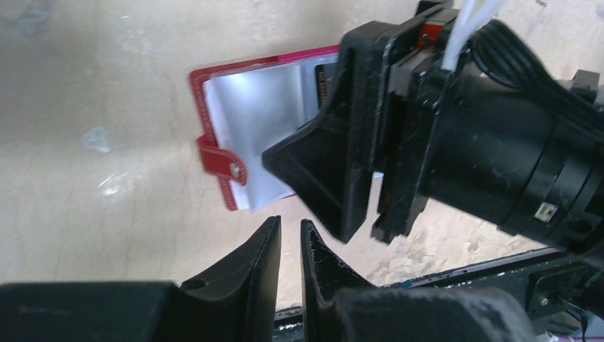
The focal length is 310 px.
the card holder at (242, 121) observed depth (cm):
21.3
distance from camera to point (488, 124) (cm):
10.7
real distance point (77, 321) to the card holder at (242, 121) (cm):
19.0
depth order point (255, 270) vs point (77, 321) - farther:
point (255, 270)
deeper object, point (553, 18) vs point (374, 18):
point (553, 18)
